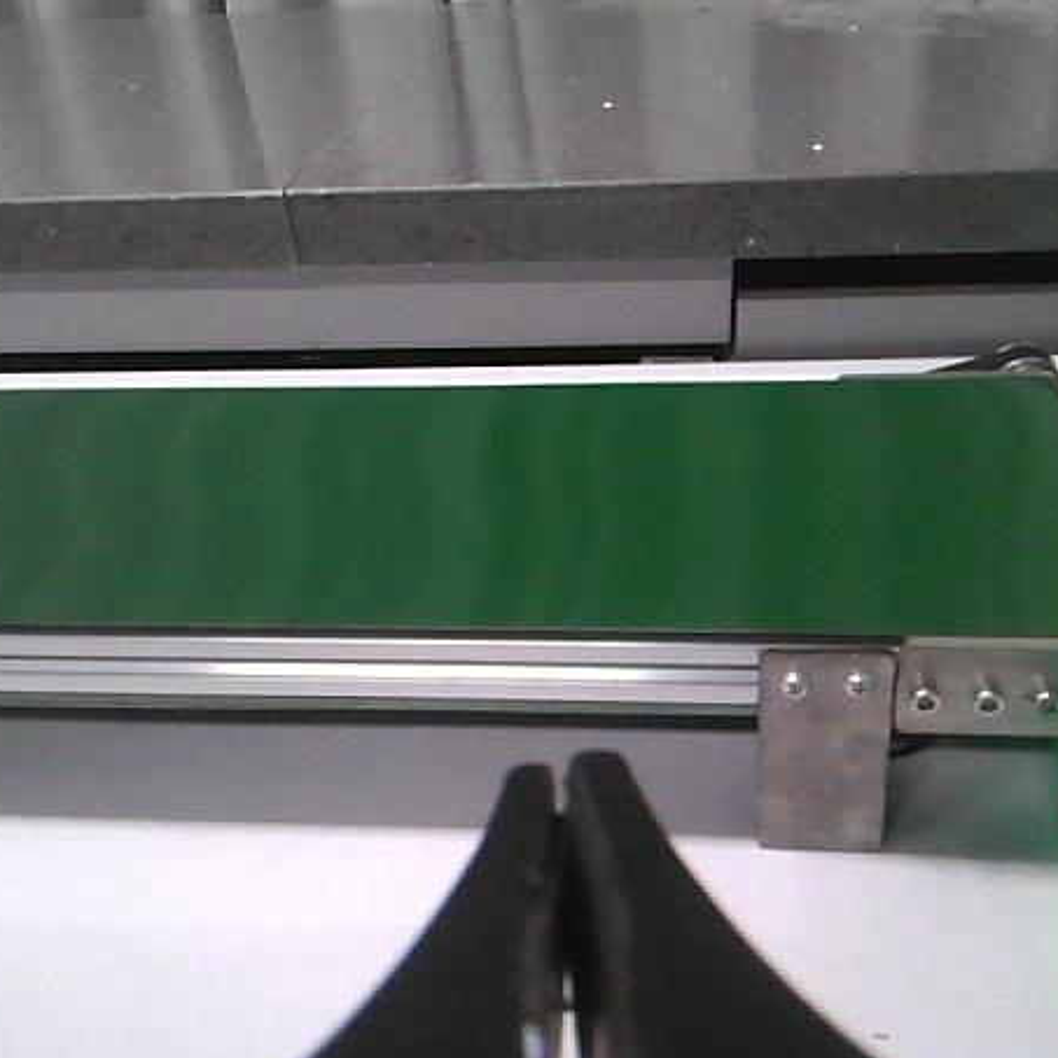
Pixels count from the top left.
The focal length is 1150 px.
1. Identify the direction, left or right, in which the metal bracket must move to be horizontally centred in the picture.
left
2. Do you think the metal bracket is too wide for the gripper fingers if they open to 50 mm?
No
